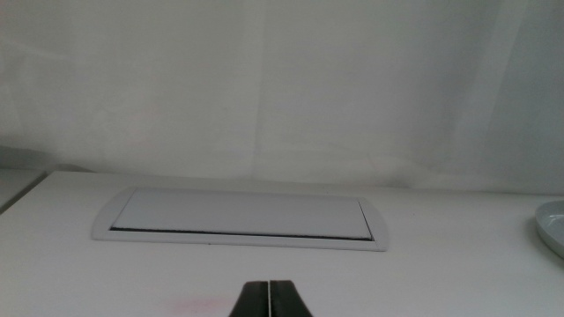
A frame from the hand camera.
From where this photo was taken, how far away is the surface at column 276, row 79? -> 51.2 cm.
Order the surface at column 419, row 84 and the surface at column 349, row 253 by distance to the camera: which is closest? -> The surface at column 349, row 253.
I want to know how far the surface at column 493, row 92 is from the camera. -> 53.7 cm.
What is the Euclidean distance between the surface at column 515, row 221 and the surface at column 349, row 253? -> 24.4 cm.
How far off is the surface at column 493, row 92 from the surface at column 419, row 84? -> 10.3 cm.
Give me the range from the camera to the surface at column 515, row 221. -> 51.9 cm.
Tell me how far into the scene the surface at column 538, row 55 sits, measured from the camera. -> 51.6 cm.
